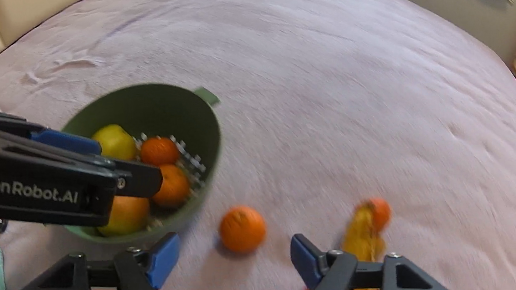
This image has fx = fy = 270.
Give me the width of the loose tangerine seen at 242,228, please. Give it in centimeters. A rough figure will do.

5 centimeters.

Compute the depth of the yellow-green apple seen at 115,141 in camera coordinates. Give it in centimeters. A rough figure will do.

28 centimeters.

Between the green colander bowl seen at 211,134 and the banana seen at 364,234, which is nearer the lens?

The banana.

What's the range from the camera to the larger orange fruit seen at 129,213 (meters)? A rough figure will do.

0.24 meters.

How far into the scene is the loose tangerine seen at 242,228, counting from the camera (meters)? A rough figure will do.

0.25 meters.

